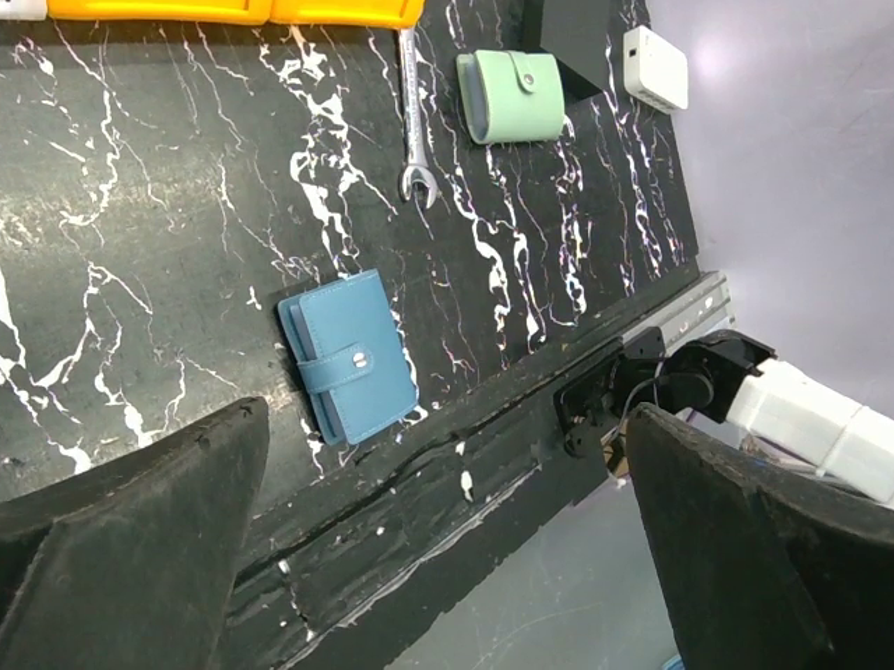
direction to move the blue card holder seen at column 335, row 320 to reach the pale green pouch seen at column 511, row 90, left or right: right
The gripper lines up with the wrench seen at column 418, row 175 by moving to the left.
The way the blue card holder seen at column 335, row 320 must go, vertically in the frame, to land at the wrench seen at column 418, row 175 is up.
The blue card holder seen at column 335, row 320 is the target; the vertical direction the pale green pouch seen at column 511, row 90 needs to travel in the image is down.
